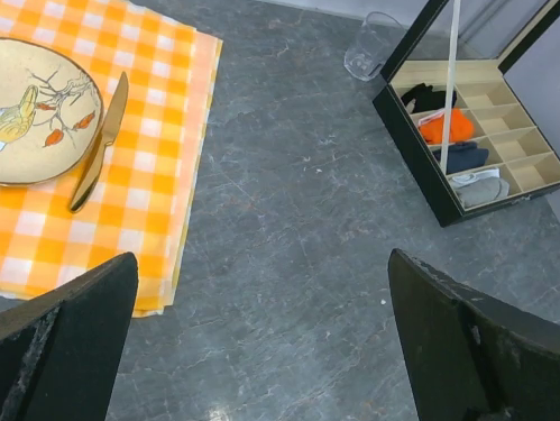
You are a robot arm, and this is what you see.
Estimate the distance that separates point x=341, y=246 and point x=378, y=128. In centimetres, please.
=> 24.9 centimetres
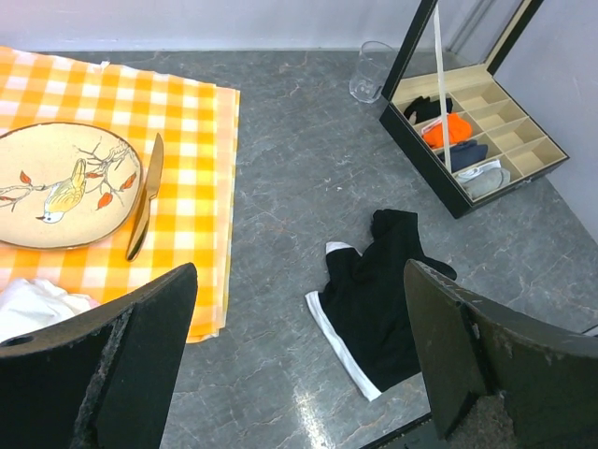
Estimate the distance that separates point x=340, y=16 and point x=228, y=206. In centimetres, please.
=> 51.8 centimetres
